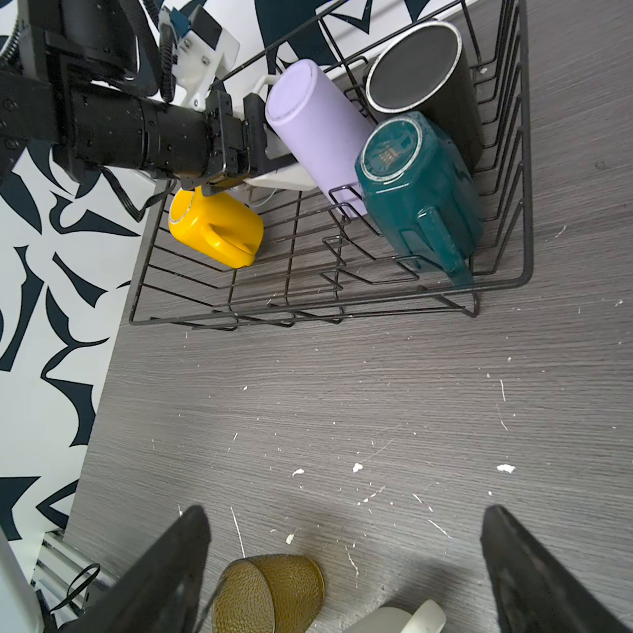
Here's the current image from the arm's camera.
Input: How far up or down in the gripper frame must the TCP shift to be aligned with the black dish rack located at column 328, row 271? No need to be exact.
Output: Down: 5 cm
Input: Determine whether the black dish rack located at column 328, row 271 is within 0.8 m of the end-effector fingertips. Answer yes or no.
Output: Yes
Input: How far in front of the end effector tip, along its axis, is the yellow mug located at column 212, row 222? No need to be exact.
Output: 36 cm
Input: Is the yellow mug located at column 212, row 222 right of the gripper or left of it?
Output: Left
